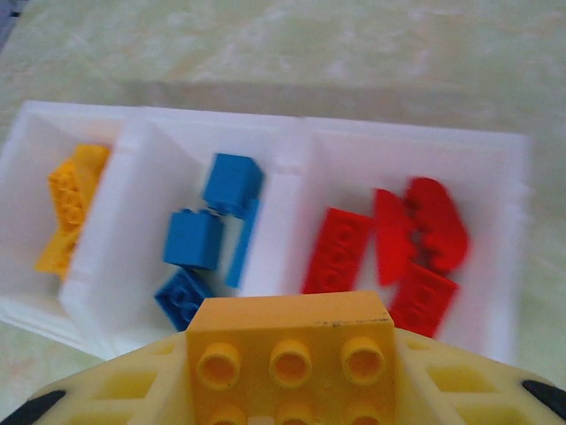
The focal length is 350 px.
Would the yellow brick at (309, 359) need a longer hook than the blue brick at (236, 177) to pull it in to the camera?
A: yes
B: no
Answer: B
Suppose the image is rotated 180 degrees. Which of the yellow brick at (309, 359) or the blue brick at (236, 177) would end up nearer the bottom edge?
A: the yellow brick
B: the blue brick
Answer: B
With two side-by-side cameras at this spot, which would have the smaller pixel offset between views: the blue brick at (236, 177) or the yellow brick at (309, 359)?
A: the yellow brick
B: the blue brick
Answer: B
